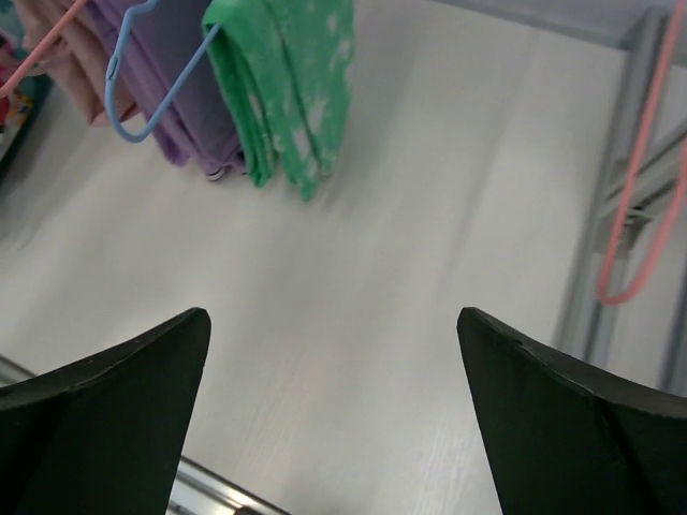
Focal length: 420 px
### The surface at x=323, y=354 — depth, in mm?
485 mm

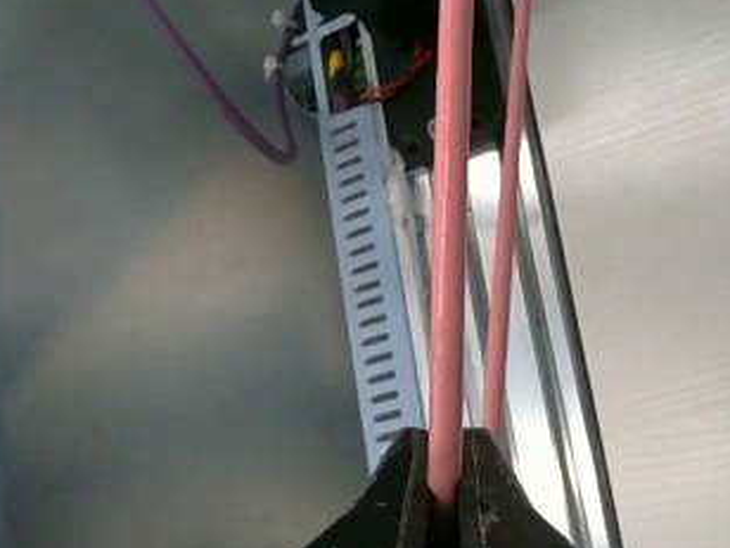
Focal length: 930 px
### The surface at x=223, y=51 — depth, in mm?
629 mm

